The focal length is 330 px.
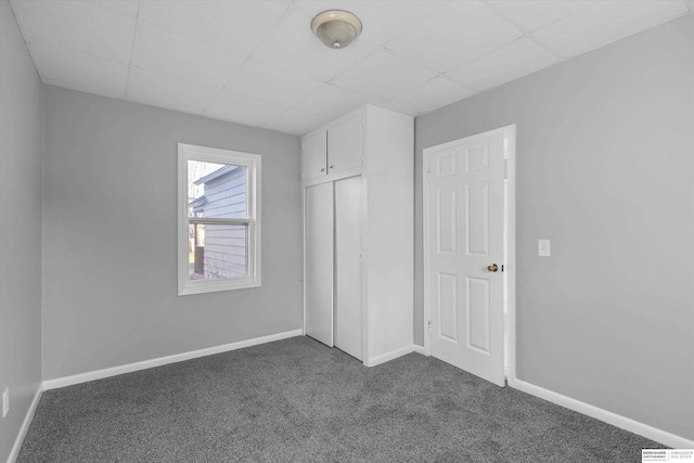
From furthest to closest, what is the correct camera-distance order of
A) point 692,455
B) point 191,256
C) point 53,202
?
point 191,256 > point 53,202 > point 692,455

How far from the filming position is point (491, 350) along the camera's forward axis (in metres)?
2.78

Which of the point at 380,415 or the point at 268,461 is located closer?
the point at 268,461

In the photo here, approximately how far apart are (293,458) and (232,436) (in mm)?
455

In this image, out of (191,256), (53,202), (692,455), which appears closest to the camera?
(692,455)

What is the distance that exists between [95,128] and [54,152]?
365 mm

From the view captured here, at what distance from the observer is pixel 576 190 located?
2309 mm

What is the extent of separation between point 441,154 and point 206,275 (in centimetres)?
270

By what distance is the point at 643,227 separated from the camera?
2016mm

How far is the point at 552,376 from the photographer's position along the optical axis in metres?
2.44

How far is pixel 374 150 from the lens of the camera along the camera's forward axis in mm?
3154

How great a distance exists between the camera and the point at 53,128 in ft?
8.89

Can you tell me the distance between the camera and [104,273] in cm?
291

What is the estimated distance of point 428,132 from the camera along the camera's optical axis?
10.9 ft

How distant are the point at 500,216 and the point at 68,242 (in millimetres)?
3569

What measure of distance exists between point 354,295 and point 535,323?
1.60 m

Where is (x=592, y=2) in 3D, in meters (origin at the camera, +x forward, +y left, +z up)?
(1.77, -1.30, 1.22)

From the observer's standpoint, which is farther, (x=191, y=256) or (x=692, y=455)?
(x=191, y=256)

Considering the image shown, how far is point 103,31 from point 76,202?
58.3 inches

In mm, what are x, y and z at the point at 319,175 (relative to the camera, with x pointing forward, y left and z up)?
(3775, 314, 641)

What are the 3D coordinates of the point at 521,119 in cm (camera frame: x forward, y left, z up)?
(261, -137, 88)

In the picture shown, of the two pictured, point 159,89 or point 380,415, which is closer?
point 380,415

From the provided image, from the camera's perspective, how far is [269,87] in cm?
276
